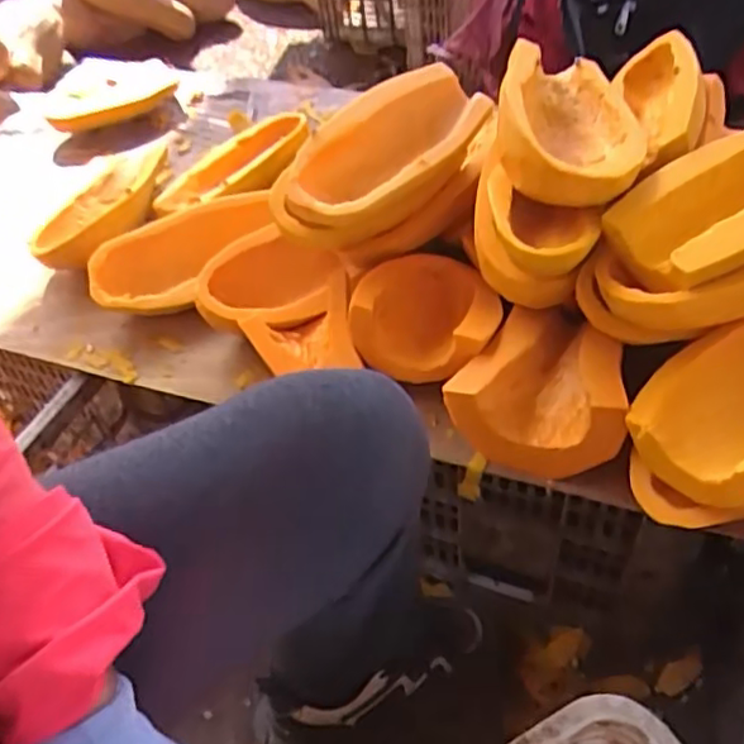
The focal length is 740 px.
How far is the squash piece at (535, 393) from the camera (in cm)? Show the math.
Endpoints: (441, 393), (626, 393)
Real size ≈ 16.0 cm
Apparent size = 626 − 441 = 185 px
Distance = focal length × real size ÷ apparent size = 740 × 16.0 ÷ 185 = 64.0 cm
